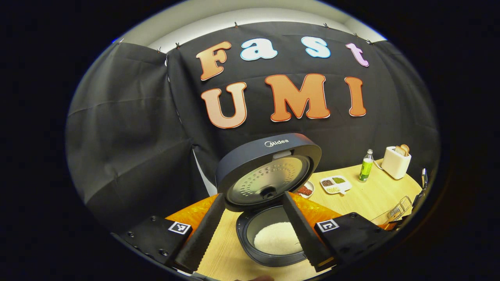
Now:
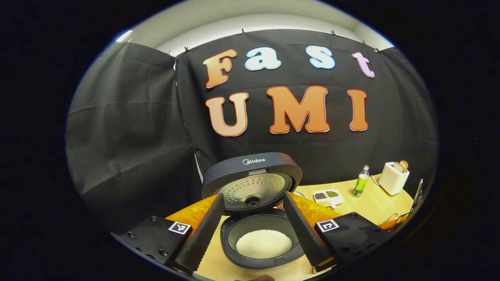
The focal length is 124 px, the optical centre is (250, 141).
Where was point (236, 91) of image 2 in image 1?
[233, 81]
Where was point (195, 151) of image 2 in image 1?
[193, 146]
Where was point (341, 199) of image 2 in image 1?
[348, 185]
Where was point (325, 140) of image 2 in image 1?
[326, 126]
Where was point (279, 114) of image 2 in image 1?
[279, 102]
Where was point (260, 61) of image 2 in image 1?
[256, 51]
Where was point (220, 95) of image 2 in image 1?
[216, 87]
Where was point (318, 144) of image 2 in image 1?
[320, 131]
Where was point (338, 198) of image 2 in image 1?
[346, 184]
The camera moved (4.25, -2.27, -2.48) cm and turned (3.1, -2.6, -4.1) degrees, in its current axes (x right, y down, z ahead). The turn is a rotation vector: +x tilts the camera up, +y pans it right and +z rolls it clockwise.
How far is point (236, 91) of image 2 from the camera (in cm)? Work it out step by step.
Same point in image 1: (233, 81)
Lens distortion: too large to triangulate
Depth by eye ≈ 74.3 cm
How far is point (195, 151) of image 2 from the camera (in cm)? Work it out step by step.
Same point in image 1: (193, 146)
Lens distortion: small
Without the rotation = (193, 146) rotated by (-3.1, 2.6, 4.1) degrees = (199, 149)
Disparity in x = 199 − 195 = 4 px, too small to triangulate
Depth by eye ≈ 100.6 cm
